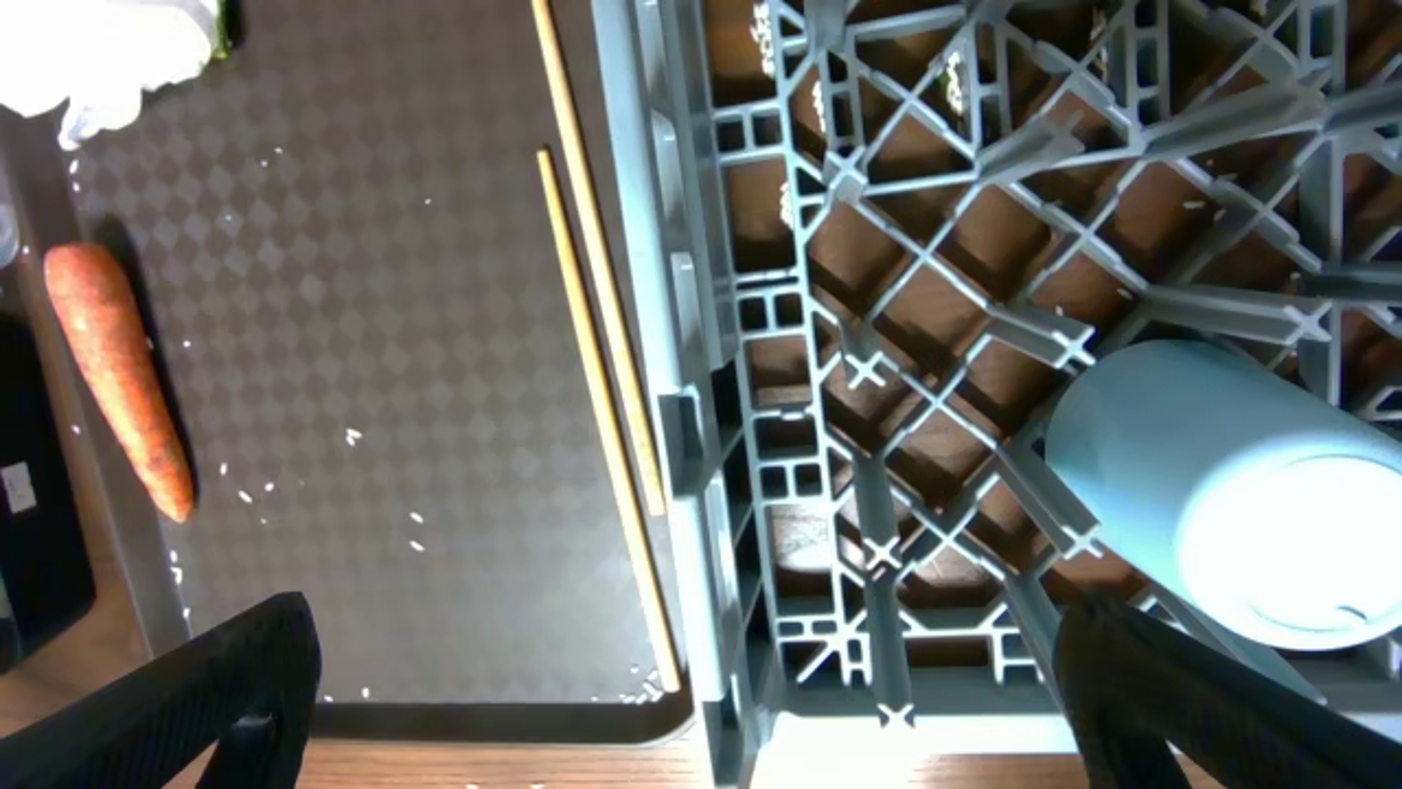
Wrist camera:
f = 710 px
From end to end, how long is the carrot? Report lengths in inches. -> 5.3 inches.
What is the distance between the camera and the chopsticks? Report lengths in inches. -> 11.7 inches.
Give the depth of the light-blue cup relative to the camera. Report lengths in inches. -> 6.6 inches.
